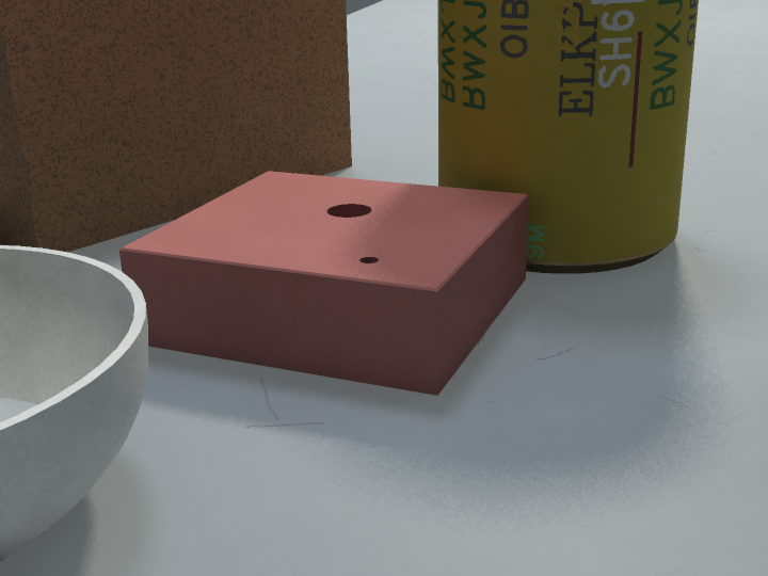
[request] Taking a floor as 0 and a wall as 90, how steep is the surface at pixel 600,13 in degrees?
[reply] 90 deg.
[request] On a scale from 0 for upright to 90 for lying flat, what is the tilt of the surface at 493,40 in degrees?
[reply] 0 deg.
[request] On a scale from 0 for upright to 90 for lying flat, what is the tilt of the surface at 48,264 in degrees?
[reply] 1 deg.
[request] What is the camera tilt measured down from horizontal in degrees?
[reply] 22 deg.
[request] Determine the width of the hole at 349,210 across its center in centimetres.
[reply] 1.2 centimetres.
